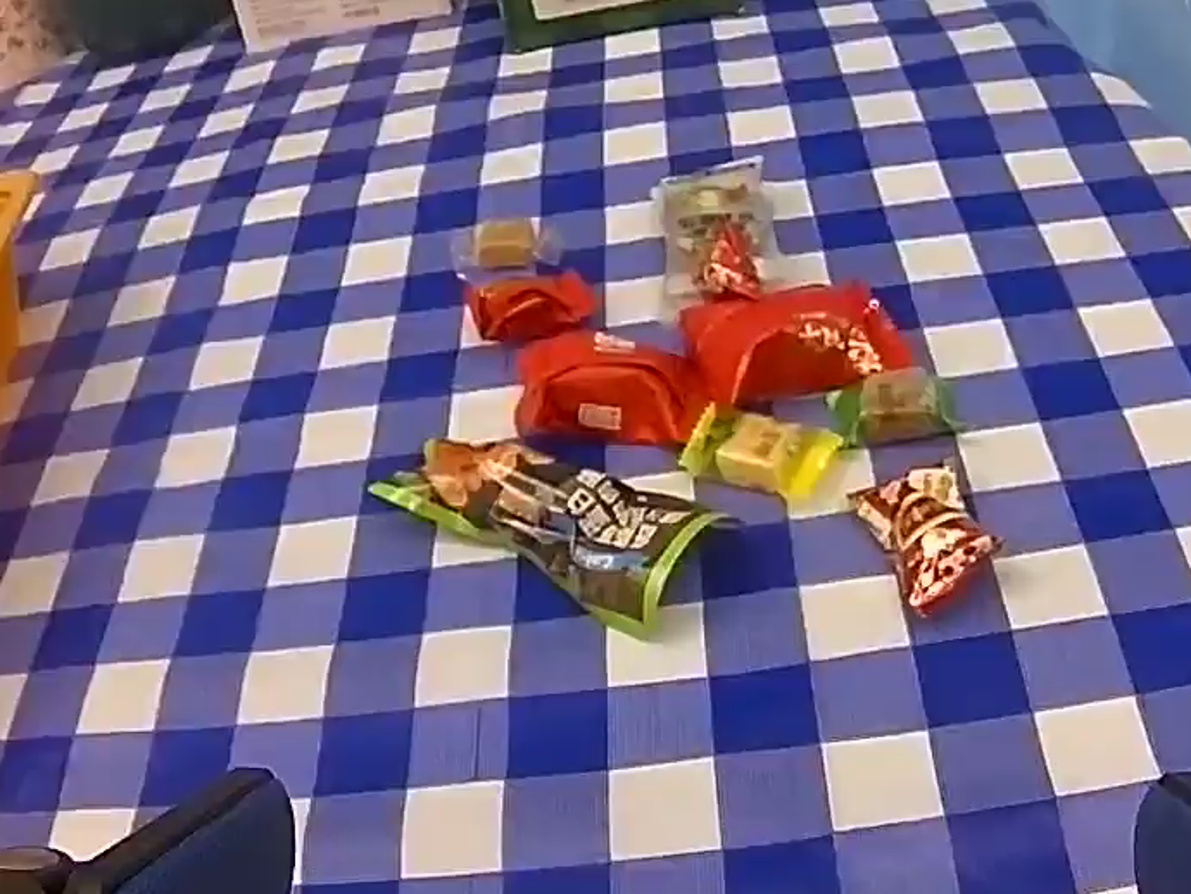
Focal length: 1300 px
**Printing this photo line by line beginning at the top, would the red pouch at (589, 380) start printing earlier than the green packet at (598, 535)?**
yes

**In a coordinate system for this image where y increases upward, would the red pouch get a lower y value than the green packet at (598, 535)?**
no

